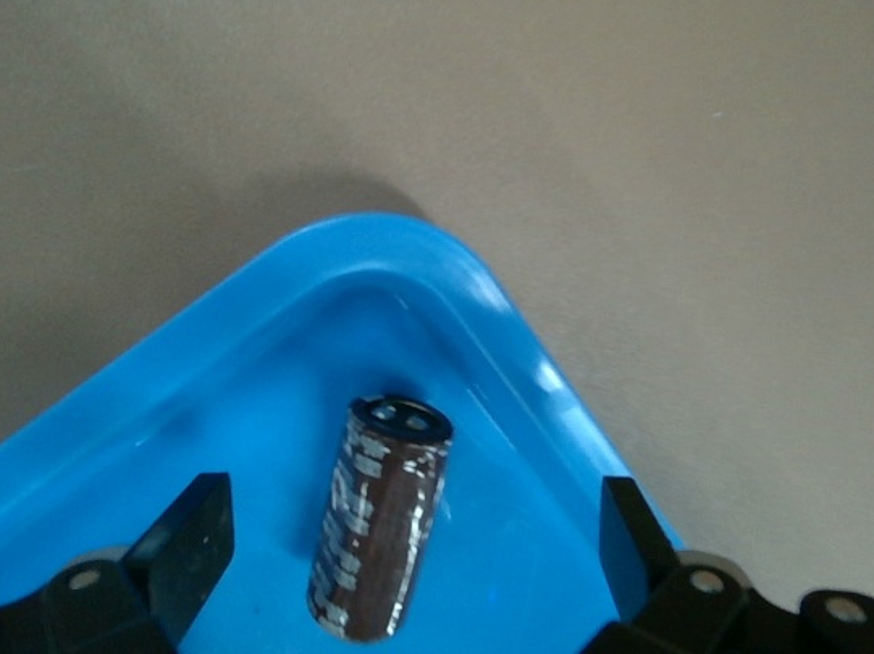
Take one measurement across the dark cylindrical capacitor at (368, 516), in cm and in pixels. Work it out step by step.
True size ~ 2.7 cm
Opposite edges: (329, 506), (429, 532)
Size in pixels = sqrt((429 - 329)**2 + (532 - 506)**2) = 103 px
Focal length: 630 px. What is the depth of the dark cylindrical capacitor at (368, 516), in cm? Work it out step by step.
Distance = focal length * true size / size in pixels = 630 * 2.7 / 103 = 16.5 cm
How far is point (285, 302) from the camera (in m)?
0.145
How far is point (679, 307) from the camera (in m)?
0.197
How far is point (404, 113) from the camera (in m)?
0.171
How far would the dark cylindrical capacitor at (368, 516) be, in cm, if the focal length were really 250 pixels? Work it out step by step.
Distance = focal length * true size / size in pixels = 250 * 2.7 / 103 = 6.6 cm
